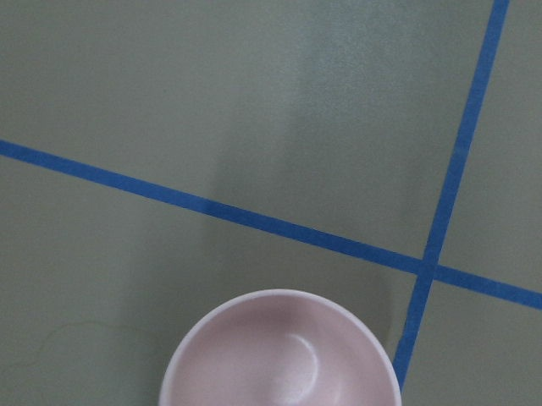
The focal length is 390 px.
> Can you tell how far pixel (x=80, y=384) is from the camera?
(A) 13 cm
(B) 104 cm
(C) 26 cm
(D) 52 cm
C
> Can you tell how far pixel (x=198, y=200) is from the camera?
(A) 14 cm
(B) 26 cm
B
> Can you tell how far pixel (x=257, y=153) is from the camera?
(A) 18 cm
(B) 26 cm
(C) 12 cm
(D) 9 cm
B
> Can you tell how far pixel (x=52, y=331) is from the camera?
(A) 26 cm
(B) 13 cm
A
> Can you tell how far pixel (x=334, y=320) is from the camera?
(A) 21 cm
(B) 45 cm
A
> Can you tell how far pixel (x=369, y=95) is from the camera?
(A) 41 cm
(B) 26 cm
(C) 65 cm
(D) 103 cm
B
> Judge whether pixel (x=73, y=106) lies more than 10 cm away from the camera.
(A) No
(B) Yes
B
